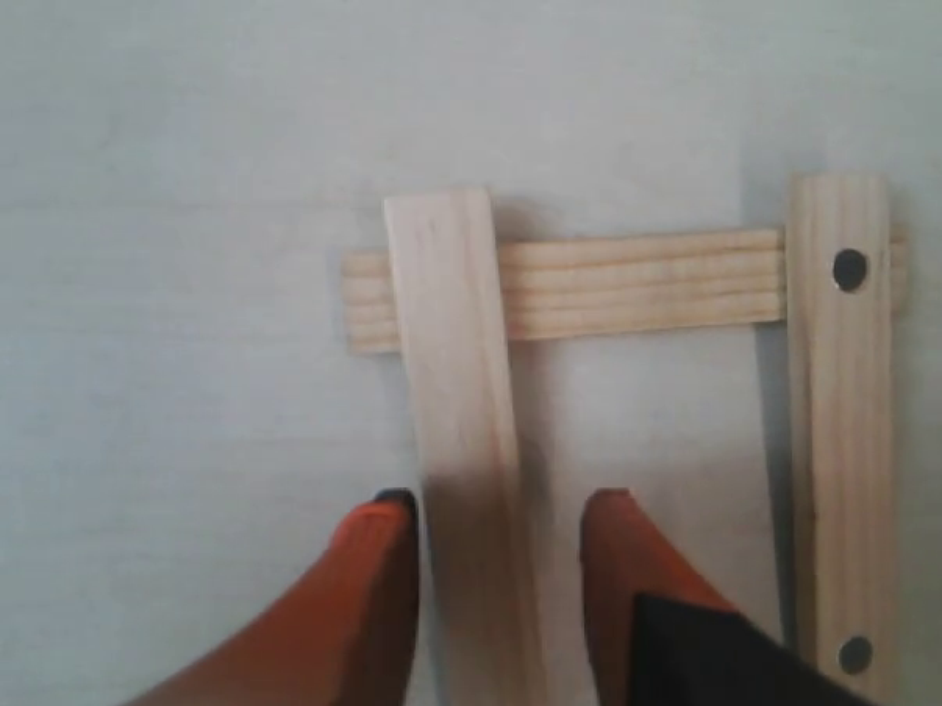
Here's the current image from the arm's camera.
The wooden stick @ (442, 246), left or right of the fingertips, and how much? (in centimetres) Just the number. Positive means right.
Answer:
-1.0
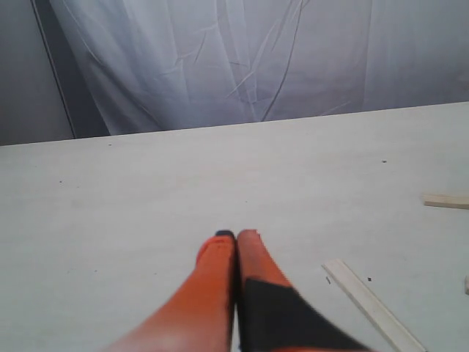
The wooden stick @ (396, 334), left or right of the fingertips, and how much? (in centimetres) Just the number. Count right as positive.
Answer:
13.3
